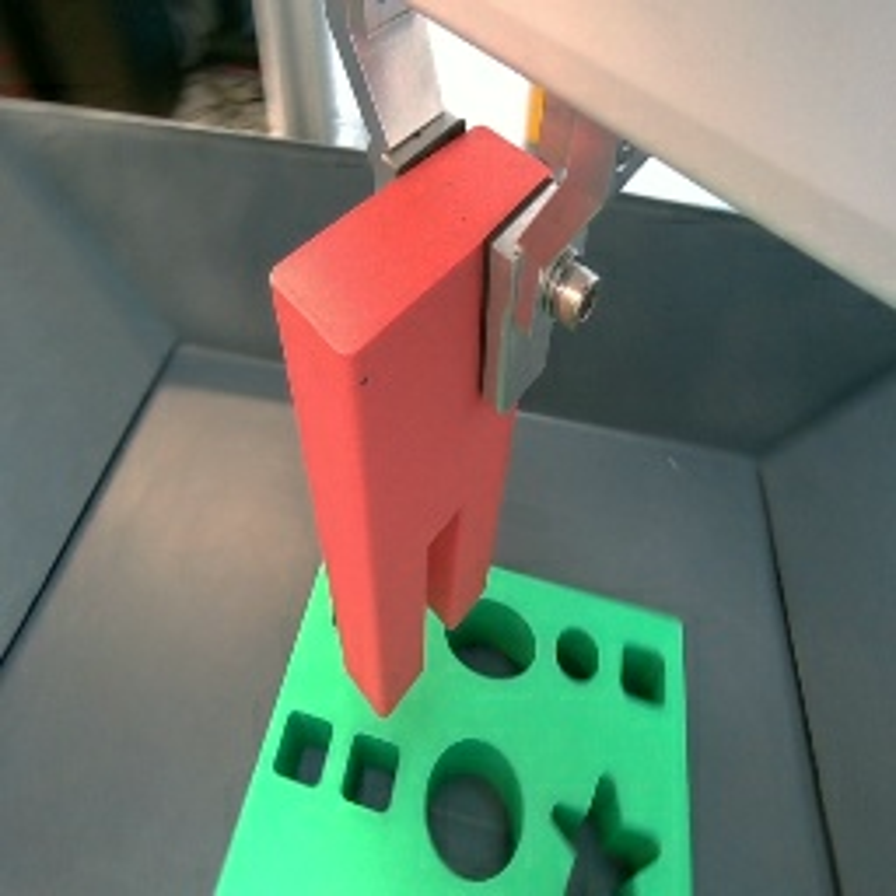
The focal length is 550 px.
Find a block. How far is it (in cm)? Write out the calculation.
Location: (579, 719)
Opposite edges: (267, 733), (684, 733)
Size in the image = 684 - 267 = 417 px
Physical size ~ 23.5 cm
Distance from the camera = focal length * physical size / size in the image = 550 * 23.5 / 417 = 31.0 cm
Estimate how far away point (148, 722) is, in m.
0.35
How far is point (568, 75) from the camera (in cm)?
7.7
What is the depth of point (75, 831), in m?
0.32
